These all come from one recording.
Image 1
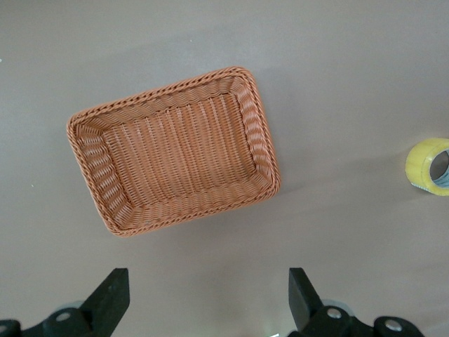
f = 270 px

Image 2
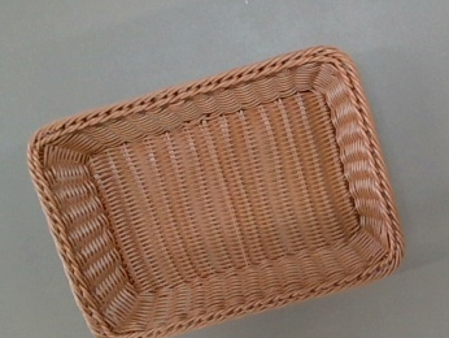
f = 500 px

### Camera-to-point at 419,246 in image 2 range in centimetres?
That's 54.6 cm.

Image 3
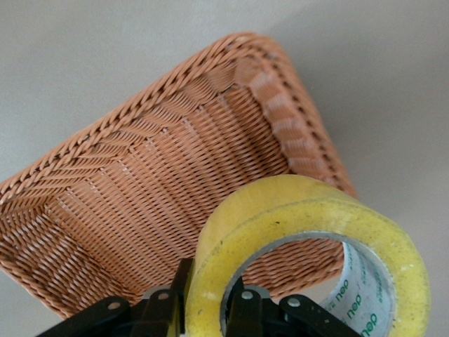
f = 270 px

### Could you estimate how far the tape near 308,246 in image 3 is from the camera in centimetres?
The tape near 308,246 in image 3 sits about 29.4 cm away.

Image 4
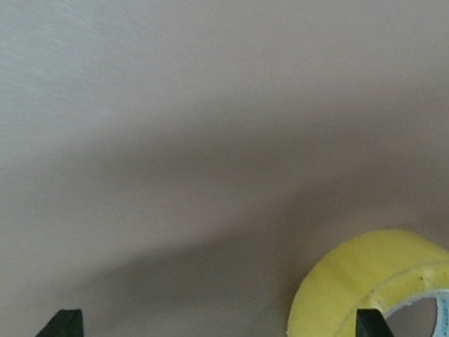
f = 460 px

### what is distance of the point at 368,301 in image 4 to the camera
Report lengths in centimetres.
It's 20.3 cm away.

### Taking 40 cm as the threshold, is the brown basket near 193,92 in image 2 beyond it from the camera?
yep

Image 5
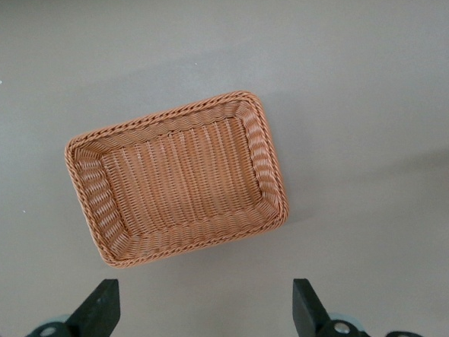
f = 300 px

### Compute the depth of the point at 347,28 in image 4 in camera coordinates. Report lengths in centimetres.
22.6 cm from the camera.

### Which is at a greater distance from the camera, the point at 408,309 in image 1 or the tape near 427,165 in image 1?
Looks like the point at 408,309 in image 1.

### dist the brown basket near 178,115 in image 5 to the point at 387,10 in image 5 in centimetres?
That's roughly 41.5 cm.

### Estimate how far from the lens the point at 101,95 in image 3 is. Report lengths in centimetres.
Estimated at 26.2 cm.

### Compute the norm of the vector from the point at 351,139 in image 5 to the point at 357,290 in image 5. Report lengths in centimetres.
They're about 30.7 cm apart.

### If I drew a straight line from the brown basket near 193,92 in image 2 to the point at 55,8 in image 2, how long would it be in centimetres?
It's about 19.3 cm.

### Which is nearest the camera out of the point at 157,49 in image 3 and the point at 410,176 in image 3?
The point at 157,49 in image 3, by the look of it.

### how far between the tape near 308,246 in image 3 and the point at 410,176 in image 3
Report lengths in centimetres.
Looks like 13.3 cm.

